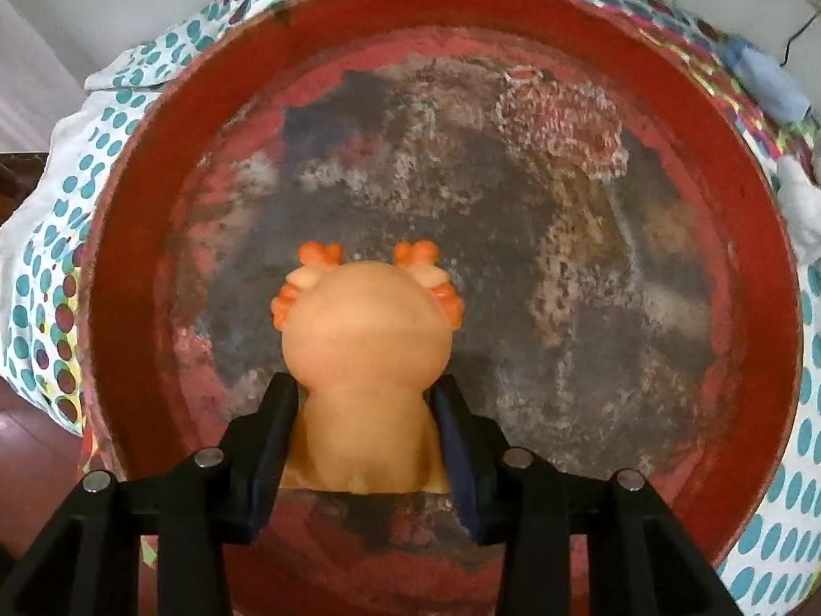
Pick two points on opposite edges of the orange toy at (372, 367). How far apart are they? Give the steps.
Actual span ≈ 4.5 cm
Edge pixels: (288, 368), (444, 367)
Span in the image = sqrt((444 - 288)^2 + (368 - 367)^2) = 156 px
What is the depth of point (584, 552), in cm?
11.1
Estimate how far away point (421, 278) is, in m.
0.117
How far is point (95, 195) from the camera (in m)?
0.331
